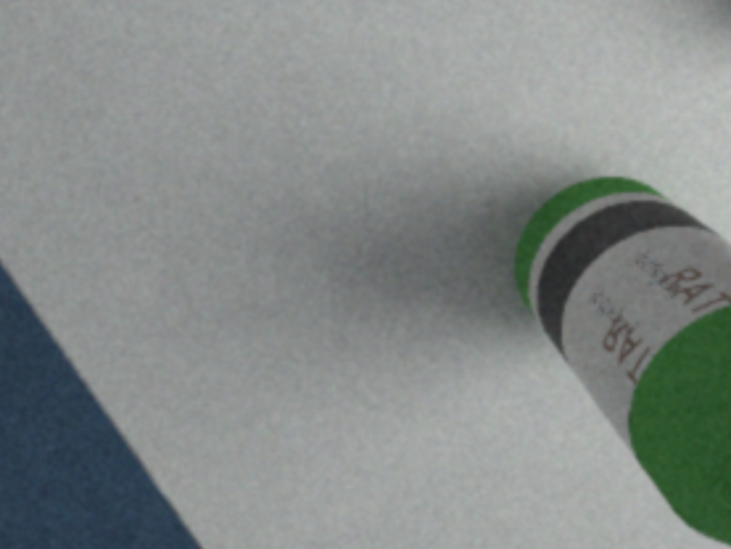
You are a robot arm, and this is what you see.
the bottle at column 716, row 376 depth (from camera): 0.195 meters
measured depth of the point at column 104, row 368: 0.285 meters
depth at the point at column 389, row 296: 0.290 meters
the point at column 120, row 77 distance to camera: 0.247 meters
